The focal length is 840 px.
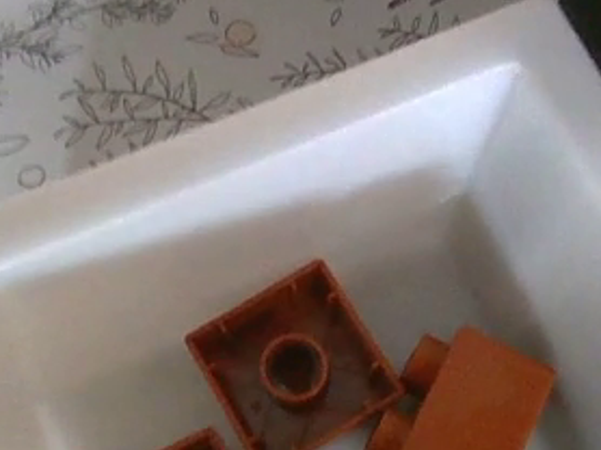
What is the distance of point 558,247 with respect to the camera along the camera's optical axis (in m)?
0.13

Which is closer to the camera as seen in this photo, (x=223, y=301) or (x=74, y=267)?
(x=74, y=267)

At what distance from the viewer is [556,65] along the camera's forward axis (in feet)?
0.40

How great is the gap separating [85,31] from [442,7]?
9.2 centimetres

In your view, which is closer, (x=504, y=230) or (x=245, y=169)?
(x=245, y=169)

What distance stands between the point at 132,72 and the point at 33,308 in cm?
8.7

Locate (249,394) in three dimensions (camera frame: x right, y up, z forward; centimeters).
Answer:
(-1.0, -3.3, 16.4)

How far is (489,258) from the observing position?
16.7 centimetres

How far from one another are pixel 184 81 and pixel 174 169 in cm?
9.5

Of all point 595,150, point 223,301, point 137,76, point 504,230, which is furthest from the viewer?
point 137,76

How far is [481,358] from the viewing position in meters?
0.15

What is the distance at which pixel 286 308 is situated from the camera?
16.7cm

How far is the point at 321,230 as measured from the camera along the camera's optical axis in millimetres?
158

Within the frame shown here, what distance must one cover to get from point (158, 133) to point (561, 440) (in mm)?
115

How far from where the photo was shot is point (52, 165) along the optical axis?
0.20 m

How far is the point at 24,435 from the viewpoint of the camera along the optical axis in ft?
0.55

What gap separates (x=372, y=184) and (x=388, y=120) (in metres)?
0.02

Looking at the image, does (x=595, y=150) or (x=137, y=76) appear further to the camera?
(x=137, y=76)

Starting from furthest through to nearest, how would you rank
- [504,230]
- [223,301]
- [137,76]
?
[137,76]
[223,301]
[504,230]

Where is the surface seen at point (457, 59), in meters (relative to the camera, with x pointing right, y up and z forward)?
(0.023, 0.024, 0.124)

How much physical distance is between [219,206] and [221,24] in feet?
0.32

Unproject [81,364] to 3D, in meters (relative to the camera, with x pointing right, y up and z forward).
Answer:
(-0.047, -0.030, 0.180)

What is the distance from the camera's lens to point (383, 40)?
21.3 centimetres
